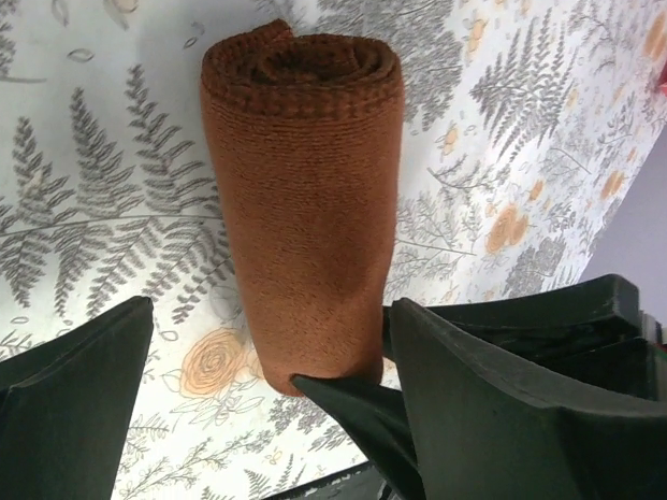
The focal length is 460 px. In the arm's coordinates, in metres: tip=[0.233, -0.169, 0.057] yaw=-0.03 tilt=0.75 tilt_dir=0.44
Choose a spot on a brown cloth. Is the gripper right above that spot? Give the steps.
Brown cloth: at (303, 94)
Spot straight below the gripper: (185, 239)
Offset right in the picture ≈ 0.015 m
Offset up in the picture ≈ 0.063 m
Picture right, in the arm's axes = (cos(yaw), sin(yaw)) = (cos(-0.03), sin(-0.03)) = (1.000, -0.030)
Picture up, in the arm's axes = (-sin(yaw), cos(yaw)) = (0.030, 1.000)
Move = offset right × picture right + offset up × picture up = 0.015 × (1.000, -0.030) + 0.063 × (0.030, 1.000) = (0.017, 0.063) m
Goal = tip + move = (0.233, -0.169) + (0.017, 0.063) = (0.250, -0.106) m
Distance to move = √(0.017² + 0.063²) = 0.065 m
Lined up (within 0.02 m)? 0.065 ≥ 0.02, so no
